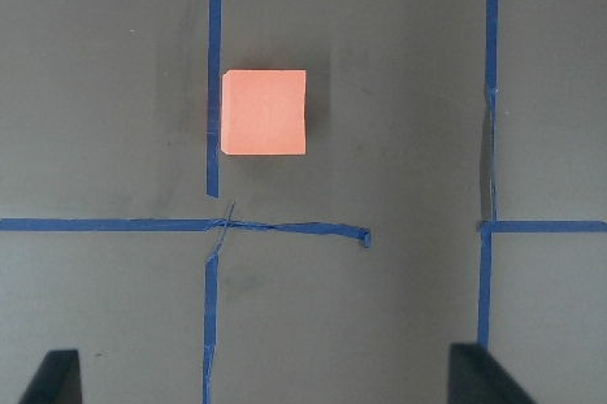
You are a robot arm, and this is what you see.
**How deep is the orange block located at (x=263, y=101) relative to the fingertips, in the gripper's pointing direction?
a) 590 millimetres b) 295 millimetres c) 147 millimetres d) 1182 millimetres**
b)

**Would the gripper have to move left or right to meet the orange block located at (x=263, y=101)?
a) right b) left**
a)

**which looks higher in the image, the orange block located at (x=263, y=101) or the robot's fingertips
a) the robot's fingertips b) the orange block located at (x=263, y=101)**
b)

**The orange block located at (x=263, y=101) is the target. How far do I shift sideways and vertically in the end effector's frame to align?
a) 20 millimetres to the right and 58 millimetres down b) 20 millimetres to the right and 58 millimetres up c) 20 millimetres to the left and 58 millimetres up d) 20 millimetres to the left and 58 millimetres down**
b)

